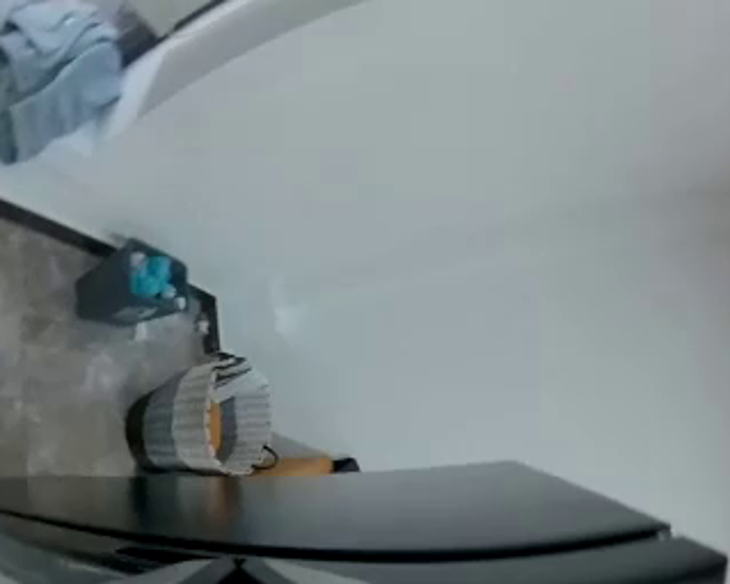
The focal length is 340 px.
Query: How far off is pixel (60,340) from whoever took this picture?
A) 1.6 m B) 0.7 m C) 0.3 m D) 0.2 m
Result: B) 0.7 m
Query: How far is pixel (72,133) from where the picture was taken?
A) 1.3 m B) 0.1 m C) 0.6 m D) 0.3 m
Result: C) 0.6 m
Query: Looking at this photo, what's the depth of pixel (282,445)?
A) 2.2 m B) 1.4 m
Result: B) 1.4 m
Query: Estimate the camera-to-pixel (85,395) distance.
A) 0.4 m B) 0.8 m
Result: B) 0.8 m
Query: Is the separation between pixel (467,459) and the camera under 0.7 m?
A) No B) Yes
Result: A) No
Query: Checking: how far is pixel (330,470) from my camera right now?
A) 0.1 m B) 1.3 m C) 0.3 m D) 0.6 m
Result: B) 1.3 m
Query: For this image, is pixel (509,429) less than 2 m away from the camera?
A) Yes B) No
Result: A) Yes
